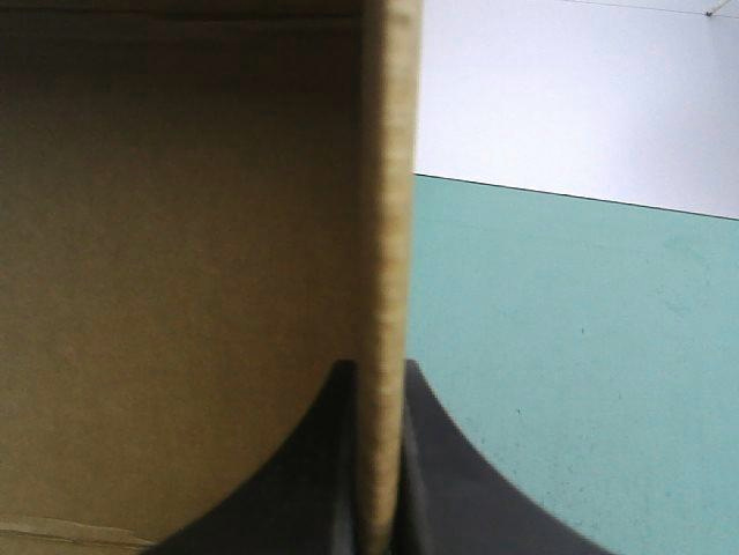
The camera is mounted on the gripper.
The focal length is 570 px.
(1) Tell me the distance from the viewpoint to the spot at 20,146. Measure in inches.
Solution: ~6.6 inches.
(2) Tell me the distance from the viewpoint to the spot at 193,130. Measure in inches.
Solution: ~6.3 inches.
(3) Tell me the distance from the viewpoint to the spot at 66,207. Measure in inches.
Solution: ~6.6 inches.
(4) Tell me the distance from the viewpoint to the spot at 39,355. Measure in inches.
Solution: ~7.1 inches.
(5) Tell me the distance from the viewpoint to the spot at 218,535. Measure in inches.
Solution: ~2.4 inches.
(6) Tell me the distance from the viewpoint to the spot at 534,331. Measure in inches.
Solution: ~18.0 inches.
